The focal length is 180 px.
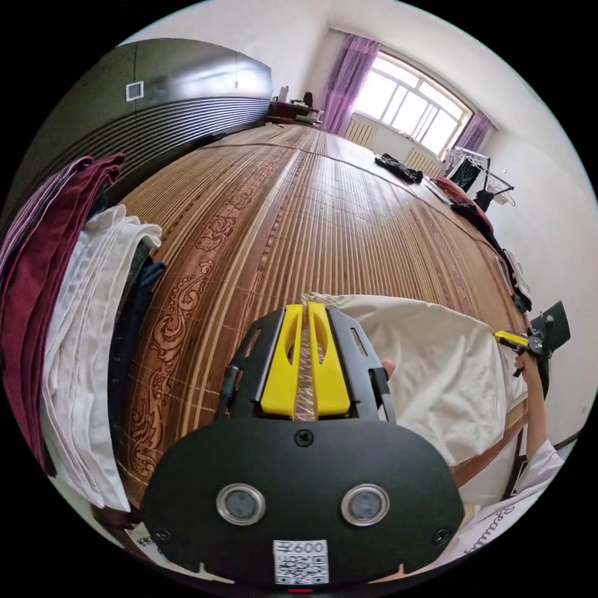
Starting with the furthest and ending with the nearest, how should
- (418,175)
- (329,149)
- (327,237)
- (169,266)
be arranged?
1. (418,175)
2. (329,149)
3. (327,237)
4. (169,266)

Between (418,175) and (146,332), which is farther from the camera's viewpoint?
(418,175)

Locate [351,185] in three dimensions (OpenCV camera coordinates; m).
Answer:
(0.190, -0.461, 0.574)

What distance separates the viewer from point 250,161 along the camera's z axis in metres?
0.503

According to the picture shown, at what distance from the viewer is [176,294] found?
23.6cm

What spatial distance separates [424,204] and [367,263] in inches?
32.32

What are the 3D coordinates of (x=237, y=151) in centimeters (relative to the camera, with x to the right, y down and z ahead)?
(-27.8, -65.8, 55.6)

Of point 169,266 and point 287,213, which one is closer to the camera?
point 169,266

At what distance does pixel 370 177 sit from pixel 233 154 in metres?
0.641

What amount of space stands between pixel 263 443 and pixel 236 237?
342 millimetres

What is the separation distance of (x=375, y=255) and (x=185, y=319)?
0.415 meters

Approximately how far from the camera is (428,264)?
0.464m

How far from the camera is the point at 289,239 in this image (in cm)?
34.7

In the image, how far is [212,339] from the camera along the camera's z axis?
8.71 inches

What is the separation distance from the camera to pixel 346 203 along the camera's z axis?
0.487m

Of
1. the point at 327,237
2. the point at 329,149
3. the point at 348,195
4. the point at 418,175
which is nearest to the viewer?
the point at 327,237

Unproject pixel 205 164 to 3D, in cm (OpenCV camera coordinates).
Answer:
(-35.7, -51.8, 47.0)

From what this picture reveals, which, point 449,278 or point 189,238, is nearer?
point 189,238

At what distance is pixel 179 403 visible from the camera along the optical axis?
0.172 meters

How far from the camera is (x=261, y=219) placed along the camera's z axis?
0.353 metres

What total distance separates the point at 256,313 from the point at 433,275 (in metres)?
0.515

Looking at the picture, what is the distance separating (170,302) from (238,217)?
226 millimetres

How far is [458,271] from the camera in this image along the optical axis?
519 mm
